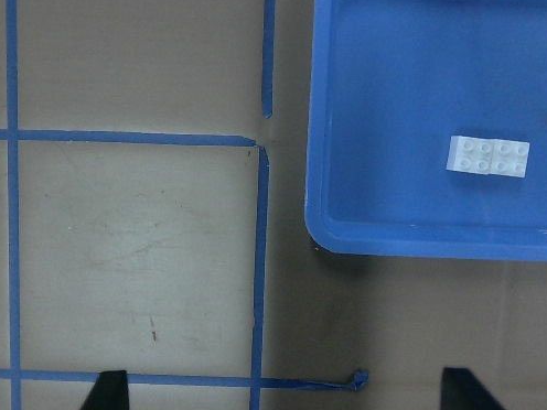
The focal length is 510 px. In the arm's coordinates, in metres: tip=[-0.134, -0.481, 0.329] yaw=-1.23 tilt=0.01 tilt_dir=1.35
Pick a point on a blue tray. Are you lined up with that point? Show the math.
Blue tray: pixel (437, 46)
Spot straight below the gripper: (264, 216)
Offset right in the image ≈ 0.160 m
Offset up in the image ≈ 0.159 m
Image right, in the arm's axes = (cos(yaw), sin(yaw)) = (cos(-1.23), sin(-1.23)) = (0.334, -0.942)
Image up, in the arm's axes = (-sin(yaw), cos(yaw)) = (0.942, 0.334)
Move = offset right × image right + offset up × image up = 0.160 × (0.334, -0.942) + 0.159 × (0.942, 0.334) = (0.203, -0.098) m
Goal = tip + move = (-0.134, -0.481) + (0.203, -0.098) = (0.069, -0.579) m
Distance to move = √(0.203² + (-0.098)²) = 0.225 m
Lined up (within 0.02 m)? 0.225 ≥ 0.02, so no
